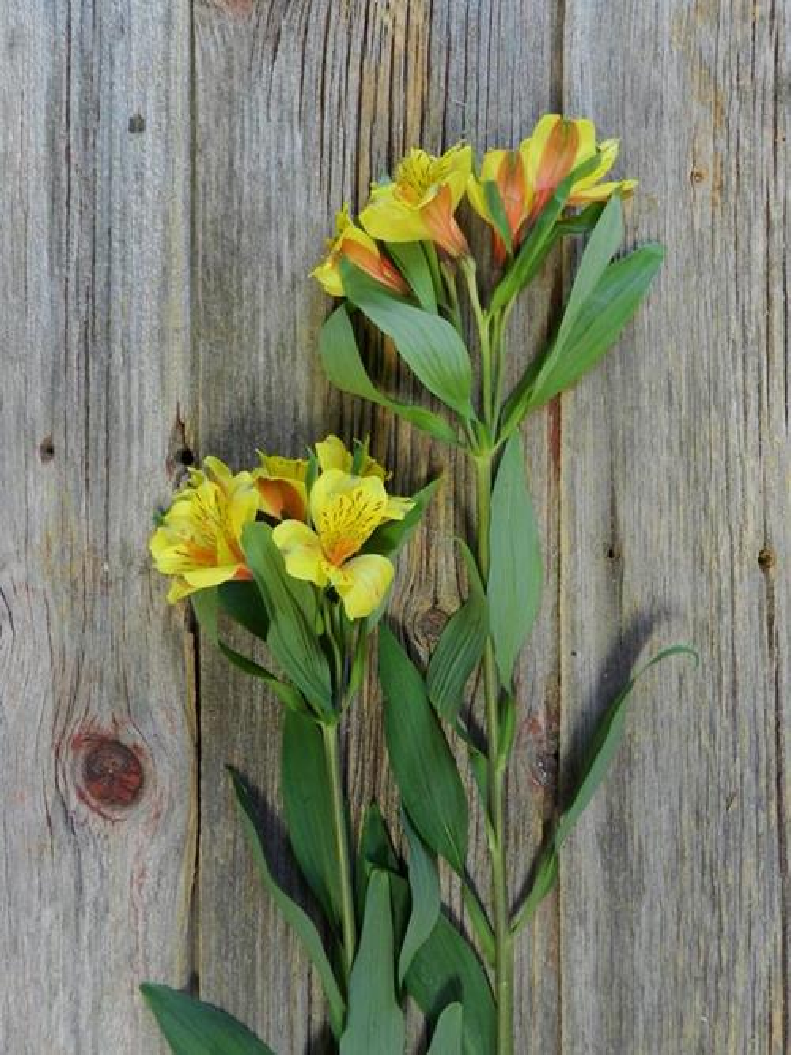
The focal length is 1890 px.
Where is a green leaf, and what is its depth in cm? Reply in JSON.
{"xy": [589, 785], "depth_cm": 65.7}
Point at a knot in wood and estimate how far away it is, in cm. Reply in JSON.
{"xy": [113, 774], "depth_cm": 68.9}
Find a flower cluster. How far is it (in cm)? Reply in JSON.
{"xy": [483, 190], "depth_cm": 64.4}
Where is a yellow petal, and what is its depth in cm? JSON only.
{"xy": [347, 511], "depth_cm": 61.6}
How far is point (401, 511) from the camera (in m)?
0.63
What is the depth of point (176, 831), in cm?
68.8
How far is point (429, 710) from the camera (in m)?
0.66
